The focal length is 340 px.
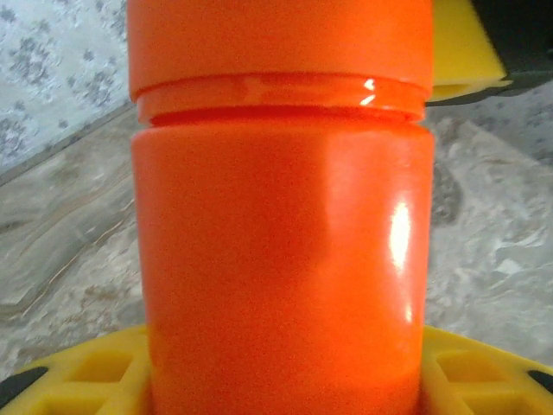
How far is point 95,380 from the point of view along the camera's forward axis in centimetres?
6.7

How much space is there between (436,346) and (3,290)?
378 mm

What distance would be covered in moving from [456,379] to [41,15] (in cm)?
42.5

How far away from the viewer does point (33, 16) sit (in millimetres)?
315

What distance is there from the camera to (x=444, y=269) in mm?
400

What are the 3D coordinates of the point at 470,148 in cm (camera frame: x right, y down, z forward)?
(29.7, -9.4, 52.7)

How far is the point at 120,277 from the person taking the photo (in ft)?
1.093

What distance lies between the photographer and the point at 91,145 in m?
0.412

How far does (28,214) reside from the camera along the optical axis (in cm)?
35.2

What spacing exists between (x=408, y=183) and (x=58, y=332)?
347 millimetres

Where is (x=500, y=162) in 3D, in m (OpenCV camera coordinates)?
(0.340, -0.070, 0.519)

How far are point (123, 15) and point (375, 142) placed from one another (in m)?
0.448

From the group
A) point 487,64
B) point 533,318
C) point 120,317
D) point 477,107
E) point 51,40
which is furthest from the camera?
point 477,107

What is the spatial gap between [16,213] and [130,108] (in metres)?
0.190

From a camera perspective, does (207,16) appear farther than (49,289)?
No

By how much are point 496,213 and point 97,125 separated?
1.789 feet

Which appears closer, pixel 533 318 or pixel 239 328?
pixel 239 328

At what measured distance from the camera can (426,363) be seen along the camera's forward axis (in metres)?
0.065

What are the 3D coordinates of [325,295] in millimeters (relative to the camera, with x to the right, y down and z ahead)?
(7, 13, 50)

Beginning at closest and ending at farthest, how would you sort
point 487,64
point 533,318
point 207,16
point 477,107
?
point 207,16 → point 487,64 → point 533,318 → point 477,107

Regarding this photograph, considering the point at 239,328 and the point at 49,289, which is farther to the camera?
the point at 49,289

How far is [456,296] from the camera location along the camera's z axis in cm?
38.2

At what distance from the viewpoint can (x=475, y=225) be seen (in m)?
0.444
